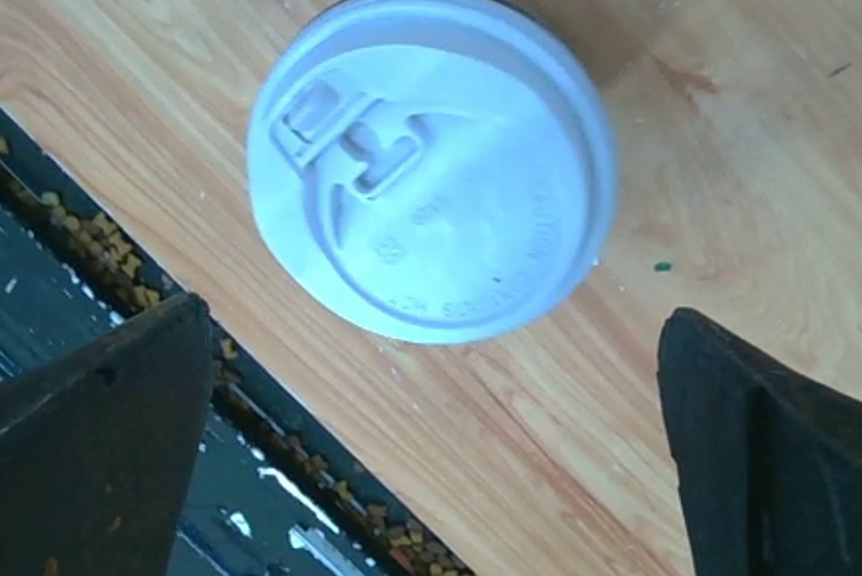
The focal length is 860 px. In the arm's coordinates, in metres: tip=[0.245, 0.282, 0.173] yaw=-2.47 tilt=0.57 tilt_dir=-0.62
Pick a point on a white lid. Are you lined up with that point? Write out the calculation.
White lid: pixel (431, 146)
Where the gripper would land: (482, 219)
Offset right in the image ≈ -0.011 m
Offset up in the image ≈ 0.017 m
Image right, in the arm's axes = (cos(yaw), sin(yaw)) = (cos(-2.47), sin(-2.47)) = (-0.783, -0.622)
Image up, in the arm's axes = (-sin(yaw), cos(yaw)) = (0.622, -0.783)
Move = offset right · image right + offset up · image up = -0.011 · (-0.783, -0.622) + 0.017 · (0.622, -0.783) = (0.019, -0.006) m
Target = tip + move = (0.245, 0.282) + (0.019, -0.006) = (0.264, 0.276) m
Distance to move = √(0.019² + (-0.006)²) = 0.01992 m
Lined up (within 0.02 m)? 0.01992 < 0.02, so yes
